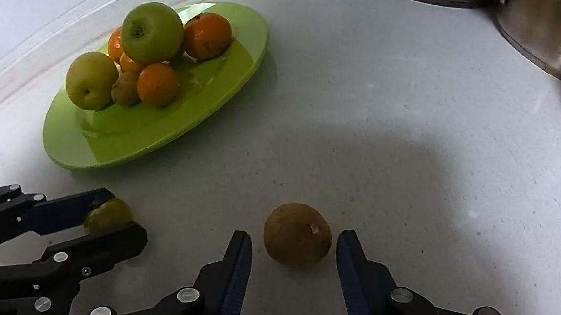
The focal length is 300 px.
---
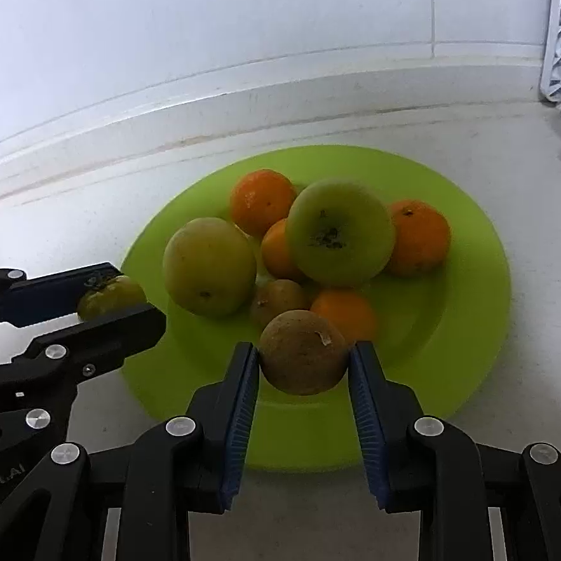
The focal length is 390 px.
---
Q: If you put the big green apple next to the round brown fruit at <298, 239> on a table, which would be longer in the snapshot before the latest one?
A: big green apple
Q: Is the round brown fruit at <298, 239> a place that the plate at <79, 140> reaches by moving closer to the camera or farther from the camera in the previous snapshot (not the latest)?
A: closer
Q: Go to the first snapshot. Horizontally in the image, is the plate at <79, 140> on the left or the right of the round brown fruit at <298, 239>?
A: left
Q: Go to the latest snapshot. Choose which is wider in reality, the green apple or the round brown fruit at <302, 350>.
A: green apple
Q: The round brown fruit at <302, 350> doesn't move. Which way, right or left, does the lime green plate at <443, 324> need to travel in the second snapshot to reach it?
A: left
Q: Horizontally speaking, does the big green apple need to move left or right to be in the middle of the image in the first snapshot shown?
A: right
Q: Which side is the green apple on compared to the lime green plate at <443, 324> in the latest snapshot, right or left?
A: left
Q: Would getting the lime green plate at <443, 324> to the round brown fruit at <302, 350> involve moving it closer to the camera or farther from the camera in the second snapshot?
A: closer
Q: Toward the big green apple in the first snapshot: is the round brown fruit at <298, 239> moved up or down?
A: up
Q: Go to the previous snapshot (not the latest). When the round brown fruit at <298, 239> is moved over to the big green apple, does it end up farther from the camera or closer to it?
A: farther
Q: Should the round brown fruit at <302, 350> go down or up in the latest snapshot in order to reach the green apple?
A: up
